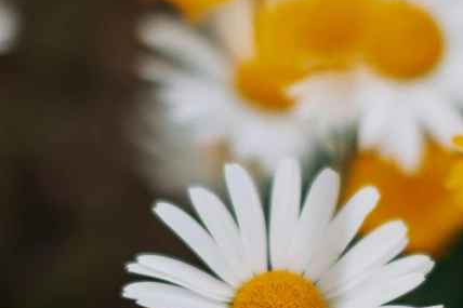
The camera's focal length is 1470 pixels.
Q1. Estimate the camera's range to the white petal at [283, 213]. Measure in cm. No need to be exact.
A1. It's about 25 cm away.

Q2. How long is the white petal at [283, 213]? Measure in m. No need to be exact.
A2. Estimated 0.02 m.

